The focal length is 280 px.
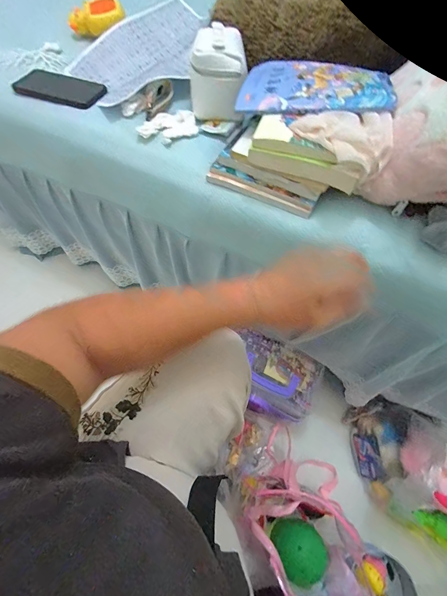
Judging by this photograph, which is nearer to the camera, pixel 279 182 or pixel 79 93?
pixel 279 182

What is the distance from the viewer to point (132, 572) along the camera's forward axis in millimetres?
237

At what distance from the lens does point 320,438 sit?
75.7 cm

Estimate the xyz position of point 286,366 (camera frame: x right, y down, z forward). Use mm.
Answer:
(146, 159, 660)

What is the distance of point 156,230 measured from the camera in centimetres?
58.7

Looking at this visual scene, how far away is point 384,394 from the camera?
633 mm

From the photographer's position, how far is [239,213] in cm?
47.0

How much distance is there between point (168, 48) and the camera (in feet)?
1.949

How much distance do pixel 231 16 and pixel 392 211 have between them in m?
0.472

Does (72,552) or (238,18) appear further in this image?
(238,18)

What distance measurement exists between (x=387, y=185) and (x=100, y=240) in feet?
2.294

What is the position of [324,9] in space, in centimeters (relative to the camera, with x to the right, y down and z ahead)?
(17.3, -49.4, 48.4)

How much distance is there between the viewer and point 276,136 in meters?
0.368

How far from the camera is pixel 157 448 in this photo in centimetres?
35.0

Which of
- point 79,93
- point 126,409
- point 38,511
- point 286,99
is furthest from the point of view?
point 79,93

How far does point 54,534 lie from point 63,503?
2.0cm

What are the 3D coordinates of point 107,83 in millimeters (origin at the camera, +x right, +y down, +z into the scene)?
(-233, -429, 568)

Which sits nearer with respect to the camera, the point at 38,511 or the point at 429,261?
the point at 38,511

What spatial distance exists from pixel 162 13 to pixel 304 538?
108.3cm

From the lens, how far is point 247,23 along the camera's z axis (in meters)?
0.518

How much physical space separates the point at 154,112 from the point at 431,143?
42.9cm

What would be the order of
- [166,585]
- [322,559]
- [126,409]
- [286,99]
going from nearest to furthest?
1. [166,585]
2. [126,409]
3. [286,99]
4. [322,559]

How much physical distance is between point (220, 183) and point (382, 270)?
27.6 centimetres
